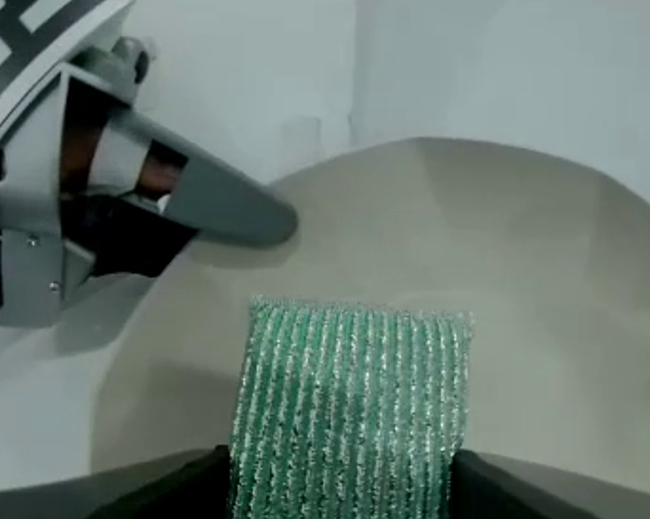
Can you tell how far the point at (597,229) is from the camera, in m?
0.137 meters.
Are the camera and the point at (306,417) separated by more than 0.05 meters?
Yes.
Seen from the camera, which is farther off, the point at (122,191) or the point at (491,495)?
The point at (122,191).
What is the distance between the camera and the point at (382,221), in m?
0.182 meters.
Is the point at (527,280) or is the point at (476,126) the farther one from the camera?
The point at (476,126).
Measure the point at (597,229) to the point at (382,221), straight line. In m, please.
0.137 meters.
